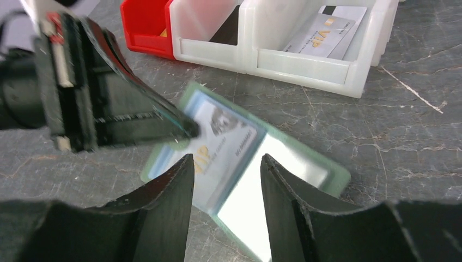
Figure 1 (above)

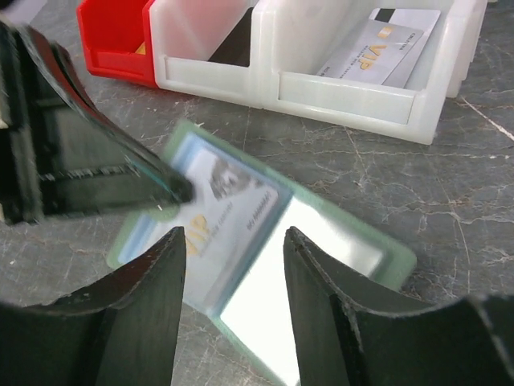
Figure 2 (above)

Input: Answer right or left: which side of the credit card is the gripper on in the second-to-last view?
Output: Left.
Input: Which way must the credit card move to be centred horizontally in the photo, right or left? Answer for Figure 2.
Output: Left.
